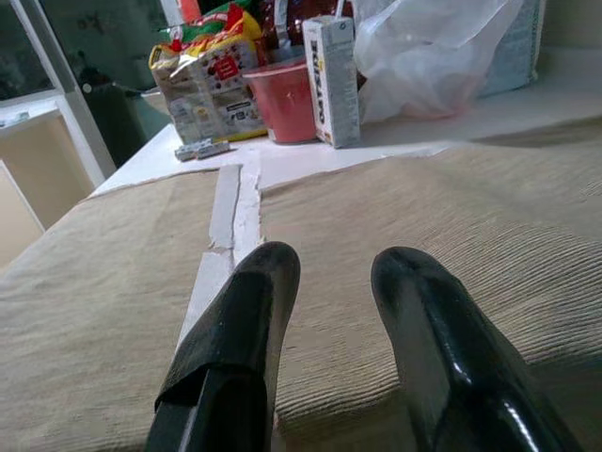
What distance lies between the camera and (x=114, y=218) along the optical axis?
352 millimetres

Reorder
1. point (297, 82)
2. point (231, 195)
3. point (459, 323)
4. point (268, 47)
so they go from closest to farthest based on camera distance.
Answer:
1. point (459, 323)
2. point (231, 195)
3. point (297, 82)
4. point (268, 47)

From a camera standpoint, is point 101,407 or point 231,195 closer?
point 101,407

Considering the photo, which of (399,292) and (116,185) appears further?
(116,185)

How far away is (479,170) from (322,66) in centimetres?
17.6

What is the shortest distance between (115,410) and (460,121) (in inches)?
14.86

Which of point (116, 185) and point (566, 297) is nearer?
point (566, 297)

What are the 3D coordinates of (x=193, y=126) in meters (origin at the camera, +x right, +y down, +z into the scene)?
(-0.153, -0.141, 0.526)

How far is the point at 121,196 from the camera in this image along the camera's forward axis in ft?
1.337

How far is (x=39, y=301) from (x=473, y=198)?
28.8 cm

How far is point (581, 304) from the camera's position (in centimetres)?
15.2

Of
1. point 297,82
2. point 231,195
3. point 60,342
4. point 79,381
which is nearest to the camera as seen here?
point 79,381

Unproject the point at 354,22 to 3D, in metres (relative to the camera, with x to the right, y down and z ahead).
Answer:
(0.048, -0.196, 0.358)

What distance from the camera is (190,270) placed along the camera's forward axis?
242mm

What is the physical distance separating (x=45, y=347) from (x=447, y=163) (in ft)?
0.969

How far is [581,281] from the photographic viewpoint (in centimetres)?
16.3

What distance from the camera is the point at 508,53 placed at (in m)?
0.416

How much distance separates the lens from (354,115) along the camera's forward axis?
0.385 meters

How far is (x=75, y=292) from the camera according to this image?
0.809ft

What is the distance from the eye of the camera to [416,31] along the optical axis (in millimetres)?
302

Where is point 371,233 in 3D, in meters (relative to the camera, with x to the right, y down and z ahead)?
(0.042, 0.003, 0.235)

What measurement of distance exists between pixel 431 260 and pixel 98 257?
0.271 metres
